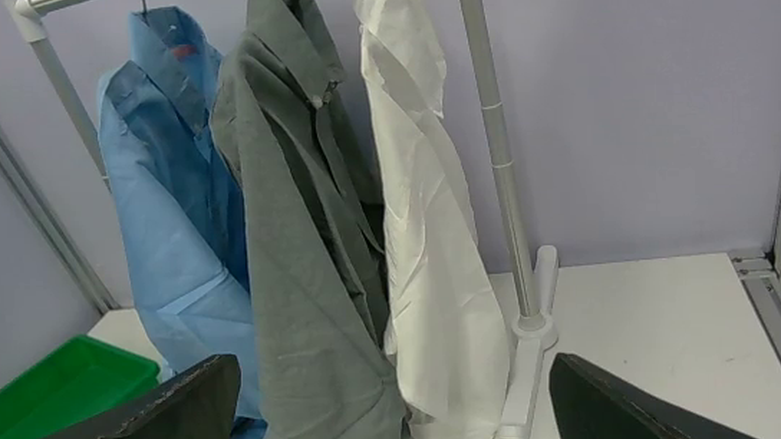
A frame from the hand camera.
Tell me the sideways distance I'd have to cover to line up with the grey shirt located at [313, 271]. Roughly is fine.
Left: 0.07 meters.
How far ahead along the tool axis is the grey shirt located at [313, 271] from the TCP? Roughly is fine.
0.24 meters.
